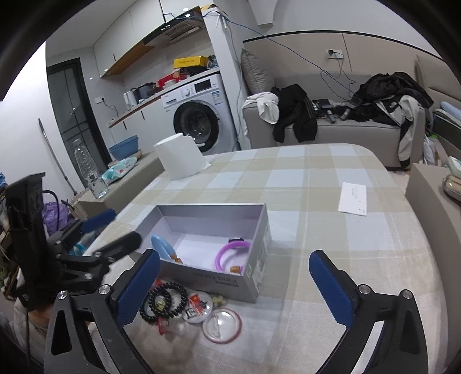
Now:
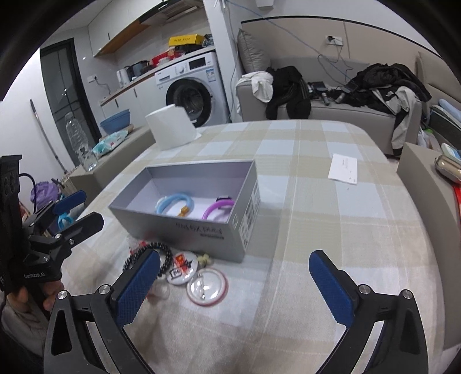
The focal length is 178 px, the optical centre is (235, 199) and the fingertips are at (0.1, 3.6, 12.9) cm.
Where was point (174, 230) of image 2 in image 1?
[189, 275]
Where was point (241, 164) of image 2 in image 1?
[252, 208]
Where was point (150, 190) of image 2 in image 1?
[162, 226]
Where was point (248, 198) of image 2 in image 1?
[260, 243]
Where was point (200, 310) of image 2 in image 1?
[216, 347]
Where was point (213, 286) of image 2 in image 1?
[228, 326]
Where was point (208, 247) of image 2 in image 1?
[222, 289]
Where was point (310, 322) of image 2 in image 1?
[317, 356]
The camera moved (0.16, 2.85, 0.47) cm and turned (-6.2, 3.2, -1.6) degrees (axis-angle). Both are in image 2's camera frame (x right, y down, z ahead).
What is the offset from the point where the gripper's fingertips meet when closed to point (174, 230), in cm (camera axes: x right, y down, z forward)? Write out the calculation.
Match in image 1: (189, 275)
Lens distortion: too large to triangulate
Estimated depth: about 16.9 cm
Right of the camera: about -6.1 cm
Down from the camera: about 3.1 cm
From the fingertips = (right, down, depth) - fingertips = (-6.1, 3.1, 16.9) - (0.1, 3.6, 12.9) = (-6.2, -0.5, 4.0) cm
Between the fingers? no
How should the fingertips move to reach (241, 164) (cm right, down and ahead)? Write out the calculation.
Match in image 1: (252, 208)
Lens distortion: small
With the camera's turn undone = (252, 208) rotated by (6.2, -3.2, 1.6) degrees = (242, 189)
Parallax in y = 189 - 164 = 25 px
Pixels from centre = 189 - 199 = -10 px
Depth = (focal length * move down - pixels from centre * move ahead) / parallax = (178 * 2.85 - (-10) * 0.47) / 25 = (507.3 - (-4.7)) / 25 = 512 / 25 = 20.5 cm
Right of the camera = (x - centre x) * depth / focal length = (241 - 235) * 20.5 / 178 = 0.7 cm
Down from the camera = (y - centre y) * depth / focal length = (164 - 199) * 20.5 / 178 = -4.0 cm
From the fingertips = (right, down, depth) - fingertips = (0.7, -4.0, 20.5) - (0.1, 3.6, 12.9) = (0.6, -7.6, 7.6) cm
Between the fingers? no
